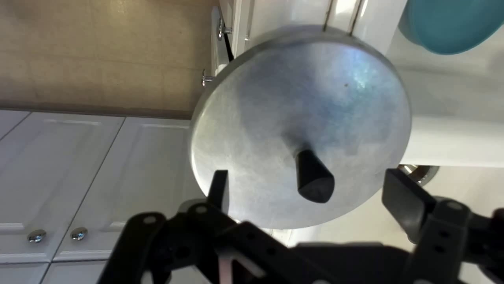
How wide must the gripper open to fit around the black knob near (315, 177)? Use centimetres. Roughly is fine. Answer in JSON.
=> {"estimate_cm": 2}
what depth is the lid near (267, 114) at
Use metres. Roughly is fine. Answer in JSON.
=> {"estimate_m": 0.17}
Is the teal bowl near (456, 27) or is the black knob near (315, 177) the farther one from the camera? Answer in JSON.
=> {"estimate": "teal bowl"}
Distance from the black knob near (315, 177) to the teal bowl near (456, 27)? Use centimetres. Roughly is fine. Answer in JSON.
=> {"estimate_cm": 34}
